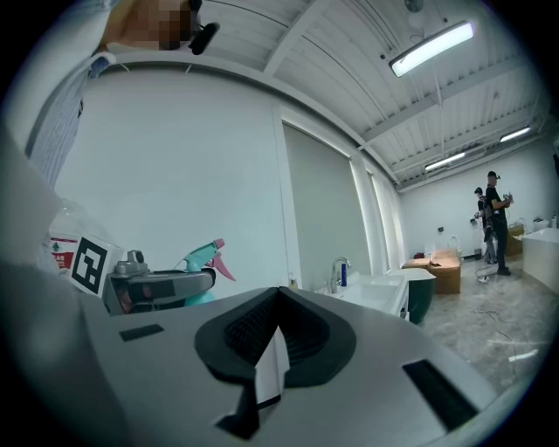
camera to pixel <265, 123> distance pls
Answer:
It's 97.8 cm away.
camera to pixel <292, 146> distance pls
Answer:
It's 136.7 cm away.
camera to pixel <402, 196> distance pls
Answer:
It's 377.4 cm away.
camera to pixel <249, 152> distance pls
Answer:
It's 81.7 cm away.
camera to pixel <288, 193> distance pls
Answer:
It's 90.9 cm away.
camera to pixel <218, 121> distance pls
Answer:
It's 74.3 cm away.
